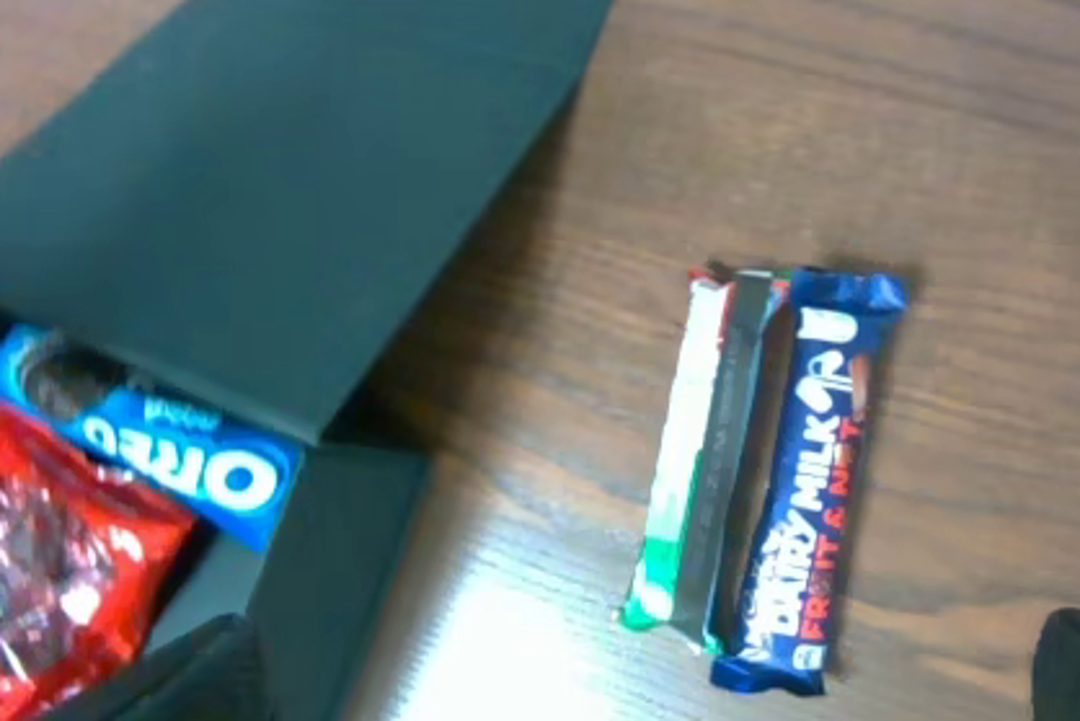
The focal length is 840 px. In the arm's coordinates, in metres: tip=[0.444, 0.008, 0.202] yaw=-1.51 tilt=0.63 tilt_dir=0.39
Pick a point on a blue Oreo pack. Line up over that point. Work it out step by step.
Blue Oreo pack: at (213, 461)
Where the gripper would land: (774, 569)
Error right in the picture ≈ -0.204 m
Error up in the picture ≈ 0.035 m
Picture right, in the arm's axes = (cos(yaw), sin(yaw)) = (cos(-1.51), sin(-1.51)) = (0.061, -0.998)
Picture up, in the arm's axes = (-sin(yaw), cos(yaw)) = (0.998, 0.061)
Move = error right * picture right + error up * picture up = -0.204 * (0.061, -0.998) + 0.035 * (0.998, 0.061) = (0.022, 0.206) m
Goal = tip + move = (0.444, 0.008) + (0.022, 0.206) = (0.466, 0.214) m
Distance to move = sqrt(0.022^2 + 0.206^2) = 0.207 m
Already lined up (within 0.02 m)? 0.207 >= 0.02, so no
